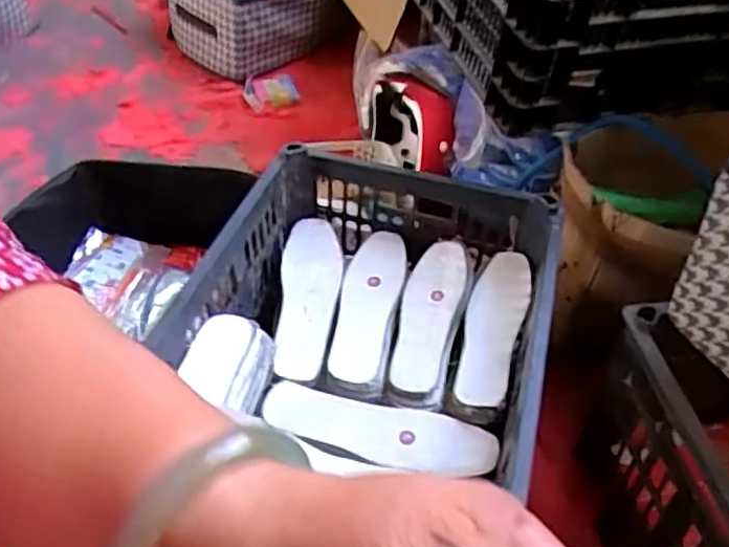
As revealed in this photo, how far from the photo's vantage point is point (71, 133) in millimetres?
1449

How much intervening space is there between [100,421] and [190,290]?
0.443 metres

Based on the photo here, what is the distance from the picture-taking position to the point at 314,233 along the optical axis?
0.899 m

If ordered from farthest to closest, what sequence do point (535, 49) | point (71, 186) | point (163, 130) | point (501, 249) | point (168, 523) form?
point (163, 130) → point (71, 186) → point (501, 249) → point (535, 49) → point (168, 523)

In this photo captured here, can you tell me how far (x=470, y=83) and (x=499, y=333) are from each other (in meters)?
0.401

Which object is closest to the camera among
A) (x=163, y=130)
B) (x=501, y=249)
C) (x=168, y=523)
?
(x=168, y=523)

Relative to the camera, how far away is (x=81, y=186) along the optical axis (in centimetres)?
103.3

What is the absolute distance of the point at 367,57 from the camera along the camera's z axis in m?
1.283

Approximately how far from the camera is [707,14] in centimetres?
82.1

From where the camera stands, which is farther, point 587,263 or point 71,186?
point 71,186

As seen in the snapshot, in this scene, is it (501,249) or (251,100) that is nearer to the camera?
(501,249)

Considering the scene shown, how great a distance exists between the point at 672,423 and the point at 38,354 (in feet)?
1.838

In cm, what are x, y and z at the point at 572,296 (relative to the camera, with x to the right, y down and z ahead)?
(26.3, 2.8, 86.8)

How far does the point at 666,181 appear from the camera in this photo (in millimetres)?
994

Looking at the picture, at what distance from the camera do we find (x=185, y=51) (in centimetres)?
169.6

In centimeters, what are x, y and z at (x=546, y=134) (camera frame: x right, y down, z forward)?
(23.3, -17.8, 88.3)

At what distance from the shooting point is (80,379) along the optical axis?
259mm

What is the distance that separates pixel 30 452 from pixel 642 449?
0.628 meters

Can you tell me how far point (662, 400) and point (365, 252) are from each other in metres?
0.383

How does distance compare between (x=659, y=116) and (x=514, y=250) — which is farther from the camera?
(x=659, y=116)

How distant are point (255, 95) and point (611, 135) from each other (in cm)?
86.7

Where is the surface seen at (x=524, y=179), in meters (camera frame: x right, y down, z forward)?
(0.219, -0.128, 0.944)

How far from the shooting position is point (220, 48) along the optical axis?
5.174 feet
